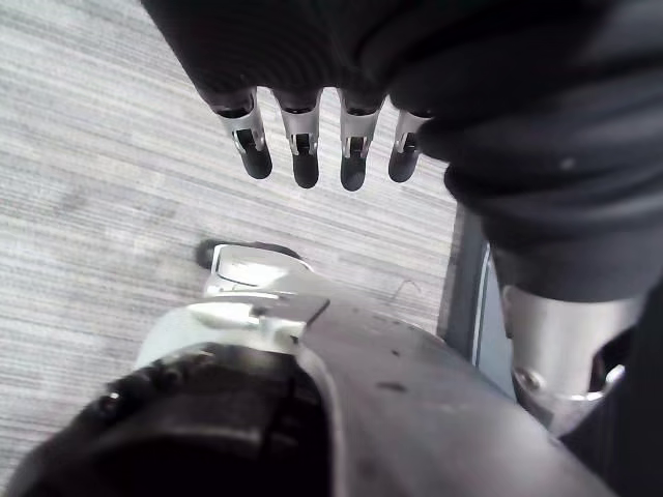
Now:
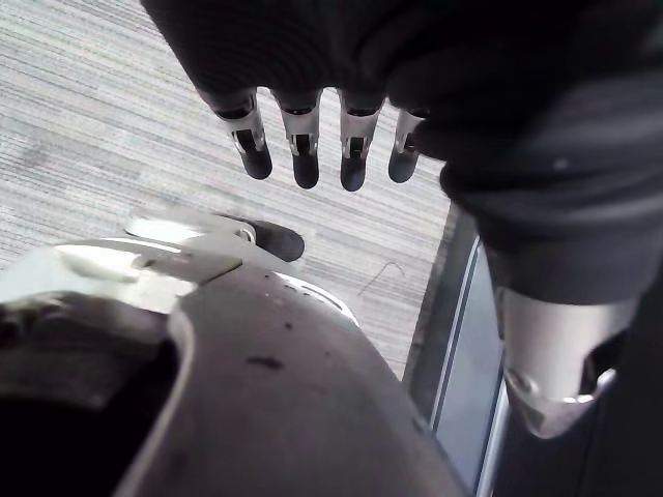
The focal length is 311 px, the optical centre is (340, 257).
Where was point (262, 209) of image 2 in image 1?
[288, 238]
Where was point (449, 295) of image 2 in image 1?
[465, 307]
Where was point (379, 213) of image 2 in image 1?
[394, 235]
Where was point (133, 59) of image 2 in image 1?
[164, 107]
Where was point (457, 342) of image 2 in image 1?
[479, 349]
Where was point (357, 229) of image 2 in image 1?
[375, 251]
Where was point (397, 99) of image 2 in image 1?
on the gripper
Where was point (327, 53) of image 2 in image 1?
on the gripper
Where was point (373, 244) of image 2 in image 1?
[390, 264]
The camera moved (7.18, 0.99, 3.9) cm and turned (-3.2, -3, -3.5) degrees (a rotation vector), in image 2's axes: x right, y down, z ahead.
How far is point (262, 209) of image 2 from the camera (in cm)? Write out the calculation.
In image 1: (288, 238)
Lens distortion: small
Corrected for the turn = (288, 238) rotated by (3.2, 3, 3.5) degrees = (306, 218)
Shift in x = 306 - 262 = 44 px
Pixels from centre = 306 - 340 = -34 px
Depth = (focal length * move right - pixels from centre * move ahead) / shift = (311 * 7.18 - (-34) * 3.9) / 44 = (2232.98 - (-132.6)) / 44 = 2365.58 / 44 = 53.8 cm
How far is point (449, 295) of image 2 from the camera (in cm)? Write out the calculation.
In image 1: (465, 307)
Lens distortion: small
Corrected for the turn = (465, 307) rotated by (3.2, 3, 3.5) degrees = (480, 298)
Shift in x = 480 - 449 = 31 px
Pixels from centre = 480 - 340 = 140 px
Depth = (focal length * move right - pixels from centre * move ahead) / shift = (311 * 7.18 - 140 * 3.9) / 31 = (2232.98 - 546) / 31 = 1686.98 / 31 = 54.4 cm
